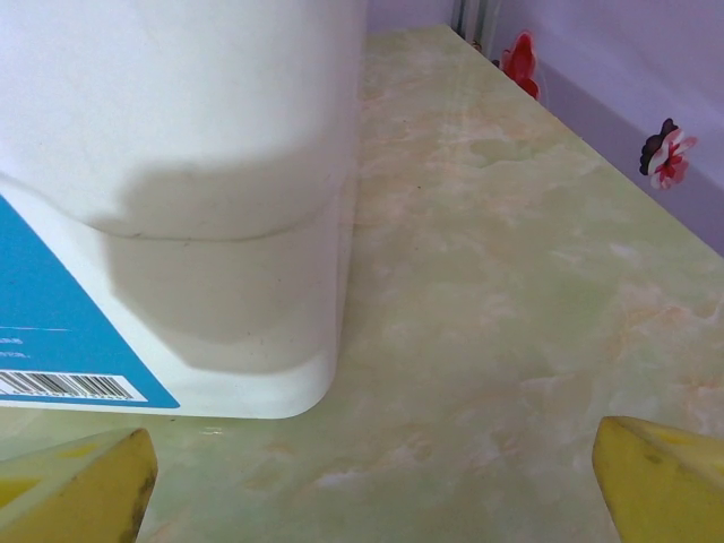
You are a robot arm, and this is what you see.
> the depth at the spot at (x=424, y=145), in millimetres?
283
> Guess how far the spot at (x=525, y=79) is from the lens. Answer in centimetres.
41.8
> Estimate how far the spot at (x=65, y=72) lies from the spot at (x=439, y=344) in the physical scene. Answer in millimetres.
158
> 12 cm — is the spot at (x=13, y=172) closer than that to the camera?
Yes.
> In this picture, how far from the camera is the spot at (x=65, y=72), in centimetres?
5.2
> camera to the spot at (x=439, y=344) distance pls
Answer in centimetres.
18.5
